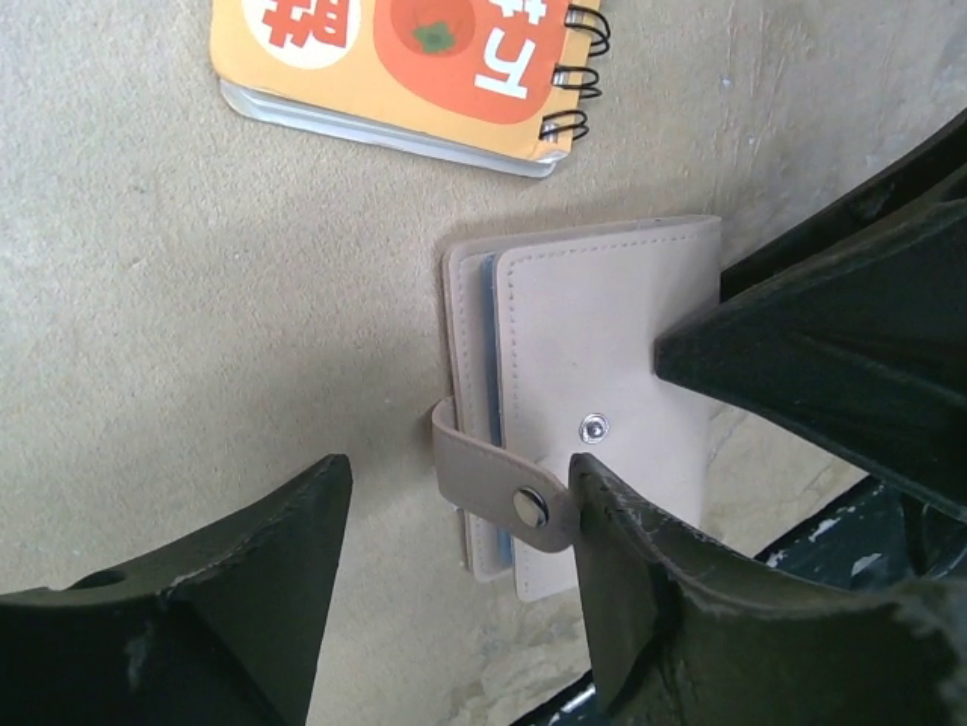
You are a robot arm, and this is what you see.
1. what depth is the beige card holder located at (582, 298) at
I need it in millimeters.
150 mm
2. Where's the beige card holder relative to the claw, left or right?
Right
